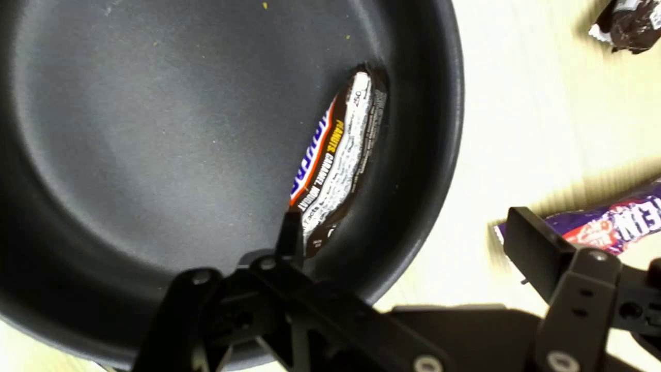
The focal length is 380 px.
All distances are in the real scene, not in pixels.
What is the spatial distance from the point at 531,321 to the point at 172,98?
0.216 metres

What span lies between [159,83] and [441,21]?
16.3 cm

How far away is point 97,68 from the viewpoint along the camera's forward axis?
221mm

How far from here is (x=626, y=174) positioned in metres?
0.252

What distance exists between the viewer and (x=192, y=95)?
227mm

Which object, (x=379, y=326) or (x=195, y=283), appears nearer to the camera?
(x=379, y=326)

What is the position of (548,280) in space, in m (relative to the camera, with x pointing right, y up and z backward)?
(0.072, -0.033, -0.126)

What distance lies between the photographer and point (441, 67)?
175 millimetres

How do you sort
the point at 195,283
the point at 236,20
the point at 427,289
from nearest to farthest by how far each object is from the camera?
1. the point at 195,283
2. the point at 236,20
3. the point at 427,289

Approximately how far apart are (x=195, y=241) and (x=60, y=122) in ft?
0.353

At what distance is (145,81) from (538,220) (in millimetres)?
218

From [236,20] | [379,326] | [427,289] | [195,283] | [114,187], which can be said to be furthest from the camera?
[427,289]

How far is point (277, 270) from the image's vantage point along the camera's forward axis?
109 mm

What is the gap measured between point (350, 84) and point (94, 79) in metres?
0.152

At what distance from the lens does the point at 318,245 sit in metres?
0.229

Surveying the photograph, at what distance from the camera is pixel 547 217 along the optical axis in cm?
25.8

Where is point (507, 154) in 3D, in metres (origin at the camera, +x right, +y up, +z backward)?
(0.113, 0.018, -0.246)

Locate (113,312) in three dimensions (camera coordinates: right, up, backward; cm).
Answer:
(-13.4, -7.9, -22.9)

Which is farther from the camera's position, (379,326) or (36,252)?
(36,252)

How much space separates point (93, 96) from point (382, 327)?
8.92 inches

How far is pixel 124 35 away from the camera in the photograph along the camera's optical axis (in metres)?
0.216

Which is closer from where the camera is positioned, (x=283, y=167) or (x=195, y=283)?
(x=195, y=283)

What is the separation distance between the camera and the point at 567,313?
0.266 feet
